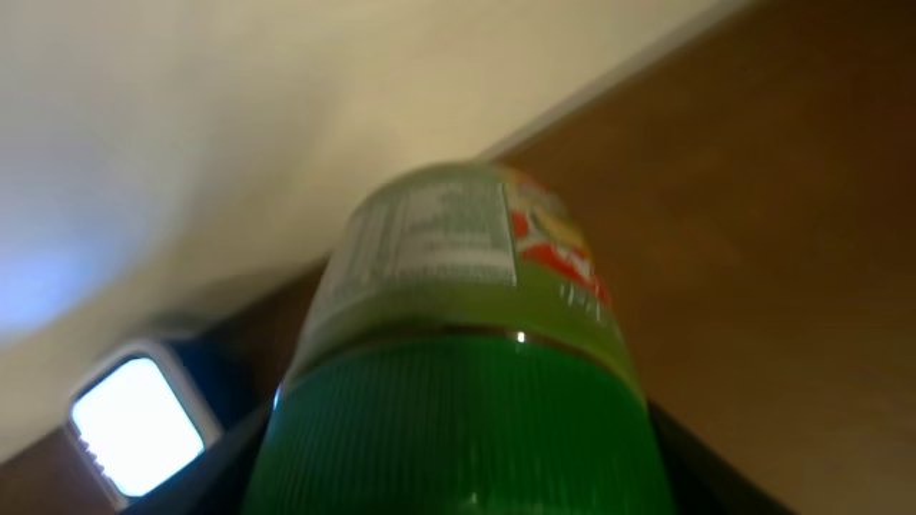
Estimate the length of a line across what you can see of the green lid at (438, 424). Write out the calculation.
True span ≈ 5.9 cm
Opposite edges: (271, 424), (649, 424)
Apparent span = 649 − 271 = 378 px
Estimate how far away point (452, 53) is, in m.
0.25
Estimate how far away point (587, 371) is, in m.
0.07
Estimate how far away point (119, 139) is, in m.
0.21
